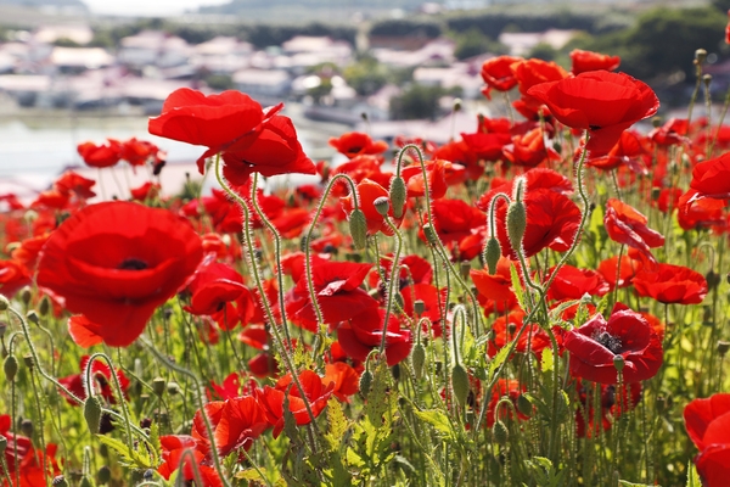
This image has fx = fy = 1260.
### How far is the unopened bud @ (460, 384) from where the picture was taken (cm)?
57.9 cm.

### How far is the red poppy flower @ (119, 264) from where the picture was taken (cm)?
51.5 cm.

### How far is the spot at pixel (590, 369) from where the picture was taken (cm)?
63.0 cm.

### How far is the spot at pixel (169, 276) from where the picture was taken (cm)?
51.0 cm.

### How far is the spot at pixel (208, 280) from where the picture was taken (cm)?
73.4 cm.

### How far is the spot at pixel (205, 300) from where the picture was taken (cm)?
72.8 cm.

